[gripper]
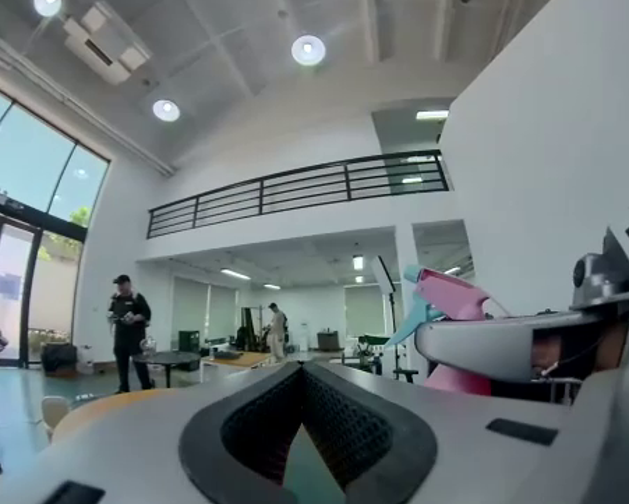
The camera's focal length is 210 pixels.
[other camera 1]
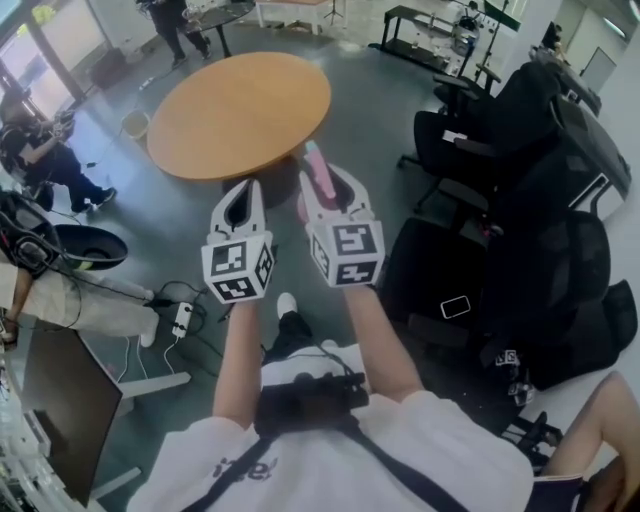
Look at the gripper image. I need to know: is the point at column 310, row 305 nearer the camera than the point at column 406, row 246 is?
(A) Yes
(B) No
B
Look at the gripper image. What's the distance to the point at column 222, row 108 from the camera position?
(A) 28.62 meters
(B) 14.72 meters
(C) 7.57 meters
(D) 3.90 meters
D
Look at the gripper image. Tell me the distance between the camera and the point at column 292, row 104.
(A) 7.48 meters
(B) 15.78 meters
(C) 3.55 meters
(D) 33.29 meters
C
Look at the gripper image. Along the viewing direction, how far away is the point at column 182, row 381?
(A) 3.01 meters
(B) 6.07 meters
A
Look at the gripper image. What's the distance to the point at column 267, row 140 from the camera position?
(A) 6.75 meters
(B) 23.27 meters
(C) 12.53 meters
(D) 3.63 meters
D
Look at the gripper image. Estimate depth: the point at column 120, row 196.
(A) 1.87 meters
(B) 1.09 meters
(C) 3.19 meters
C
